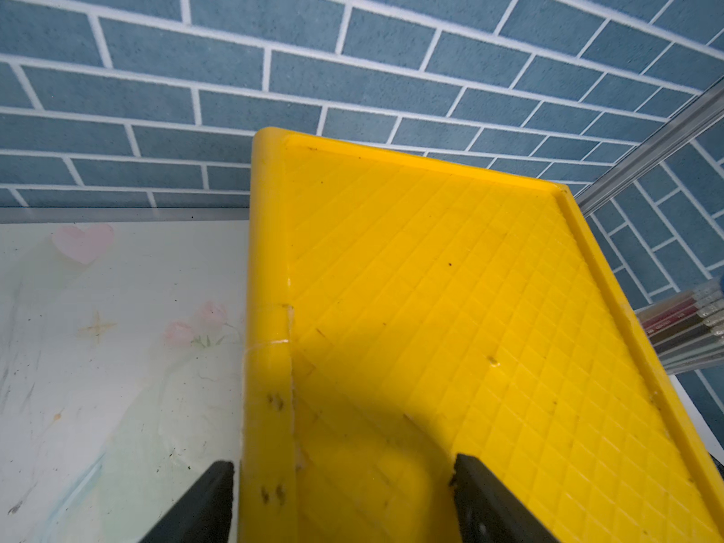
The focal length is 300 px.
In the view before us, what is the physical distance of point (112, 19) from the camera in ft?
0.729

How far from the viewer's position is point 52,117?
25.7 cm

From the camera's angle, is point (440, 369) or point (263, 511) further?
point (440, 369)

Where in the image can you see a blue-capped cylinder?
[718,325]

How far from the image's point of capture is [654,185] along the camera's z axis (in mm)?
588

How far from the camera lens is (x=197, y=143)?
0.318 metres

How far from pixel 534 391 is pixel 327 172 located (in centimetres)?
12.0

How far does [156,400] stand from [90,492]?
72 mm

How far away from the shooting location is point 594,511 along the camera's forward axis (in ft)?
0.341

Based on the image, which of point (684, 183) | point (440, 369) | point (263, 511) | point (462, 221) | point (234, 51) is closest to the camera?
point (263, 511)

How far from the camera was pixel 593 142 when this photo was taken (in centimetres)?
52.8

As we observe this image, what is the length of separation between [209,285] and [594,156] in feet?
2.120

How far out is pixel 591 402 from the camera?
0.416 ft

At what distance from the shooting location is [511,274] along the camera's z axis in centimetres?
14.8

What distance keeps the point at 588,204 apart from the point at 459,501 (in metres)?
0.732

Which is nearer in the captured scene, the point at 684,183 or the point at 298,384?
the point at 298,384

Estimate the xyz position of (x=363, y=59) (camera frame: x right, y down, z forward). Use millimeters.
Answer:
(0, -188, 302)

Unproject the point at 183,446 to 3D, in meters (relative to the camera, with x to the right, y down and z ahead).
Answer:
(-0.155, 0.142, 0.245)
